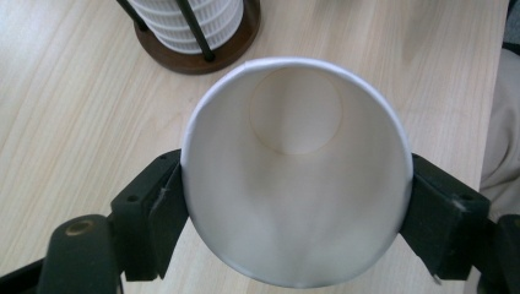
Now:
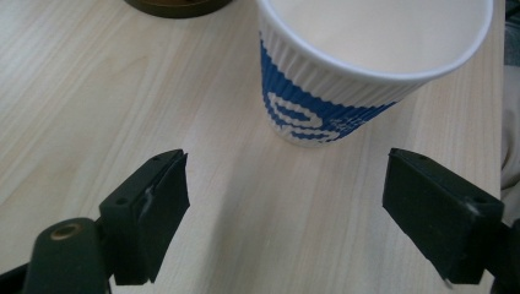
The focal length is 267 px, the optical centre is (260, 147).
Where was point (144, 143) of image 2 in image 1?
hidden
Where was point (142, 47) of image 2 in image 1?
[177, 104]
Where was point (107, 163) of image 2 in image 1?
hidden
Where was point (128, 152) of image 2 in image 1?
hidden
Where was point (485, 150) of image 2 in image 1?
[466, 172]
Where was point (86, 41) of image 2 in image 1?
[132, 103]
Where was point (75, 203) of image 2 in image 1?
hidden
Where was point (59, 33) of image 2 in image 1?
[111, 99]
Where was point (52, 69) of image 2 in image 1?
[112, 131]
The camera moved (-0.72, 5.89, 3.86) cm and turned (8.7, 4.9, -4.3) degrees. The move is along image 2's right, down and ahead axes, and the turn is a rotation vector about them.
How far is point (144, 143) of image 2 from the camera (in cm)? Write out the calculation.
Match in image 1: hidden, so can't triangulate
Estimated depth: about 15.5 cm
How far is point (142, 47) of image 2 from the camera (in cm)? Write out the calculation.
Match in image 1: (177, 104)
Lens distortion: small
With the camera's turn undone = (177, 104) rotated by (-8.7, -4.9, 4.3) degrees = (155, 137)
Parallax in y = 137 - 47 = 90 px
Pixels from centre = 137 - 147 = -10 px
Depth = (focal length * move down - pixels from centre * move ahead) / parallax = (267 * 5.89 - (-10) * 3.86) / 90 = (1572.63 - (-38.6)) / 90 = 1611.23 / 90 = 17.9 cm
